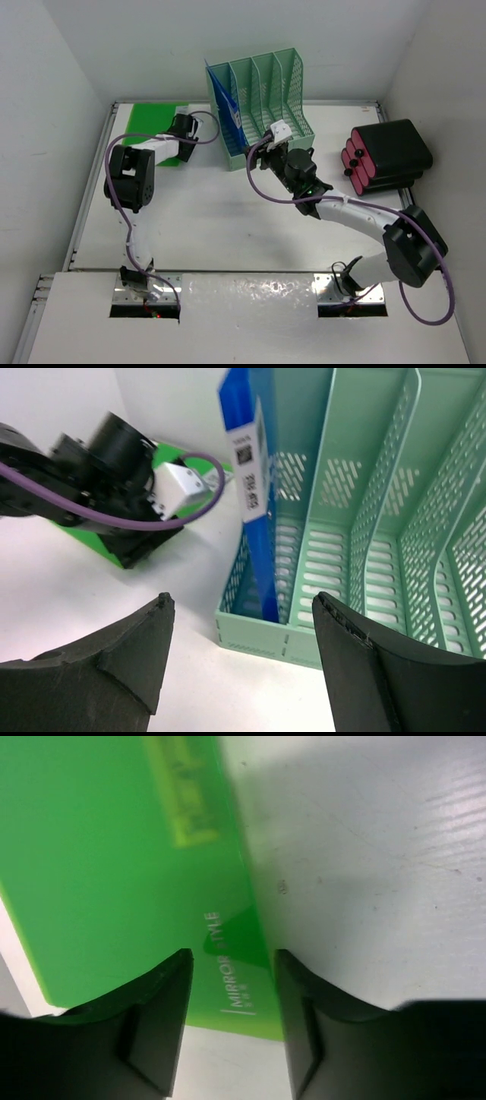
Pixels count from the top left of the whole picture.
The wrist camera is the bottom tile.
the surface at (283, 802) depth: 123 millimetres.
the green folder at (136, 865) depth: 168 millimetres.
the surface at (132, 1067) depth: 72 millimetres.
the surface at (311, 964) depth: 142 millimetres.
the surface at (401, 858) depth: 110 millimetres.
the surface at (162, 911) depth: 171 millimetres.
